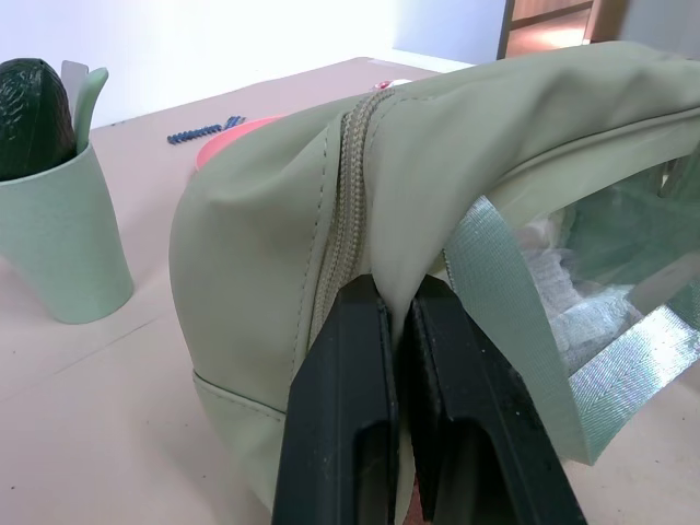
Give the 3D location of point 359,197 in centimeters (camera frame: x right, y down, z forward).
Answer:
(0.2, -1.5, 9.9)

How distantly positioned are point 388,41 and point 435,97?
2.871 ft

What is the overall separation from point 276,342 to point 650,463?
0.201 meters

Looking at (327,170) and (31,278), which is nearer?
(327,170)

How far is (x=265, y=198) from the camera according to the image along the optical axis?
0.108 meters

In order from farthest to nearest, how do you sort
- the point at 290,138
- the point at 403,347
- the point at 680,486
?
the point at 680,486, the point at 290,138, the point at 403,347

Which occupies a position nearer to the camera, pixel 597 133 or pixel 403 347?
pixel 403 347

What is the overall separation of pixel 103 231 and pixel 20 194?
0.049 meters

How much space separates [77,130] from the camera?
24.5cm

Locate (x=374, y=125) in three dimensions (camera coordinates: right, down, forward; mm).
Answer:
(6, -33, 101)

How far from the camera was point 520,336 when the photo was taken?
102 millimetres

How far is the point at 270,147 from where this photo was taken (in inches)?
4.59

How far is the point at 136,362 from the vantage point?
10.02 inches

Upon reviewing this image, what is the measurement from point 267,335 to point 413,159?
0.063 m

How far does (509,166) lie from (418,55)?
94.0cm

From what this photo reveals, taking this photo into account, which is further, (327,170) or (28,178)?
(28,178)

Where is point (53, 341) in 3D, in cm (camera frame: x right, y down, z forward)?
(-18.7, 4.9, 26.9)

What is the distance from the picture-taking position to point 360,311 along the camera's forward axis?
0.238ft

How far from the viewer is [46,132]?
8.87 inches

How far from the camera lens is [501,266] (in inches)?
3.78

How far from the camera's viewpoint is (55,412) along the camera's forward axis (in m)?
0.226

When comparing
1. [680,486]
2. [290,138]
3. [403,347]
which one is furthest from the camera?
[680,486]
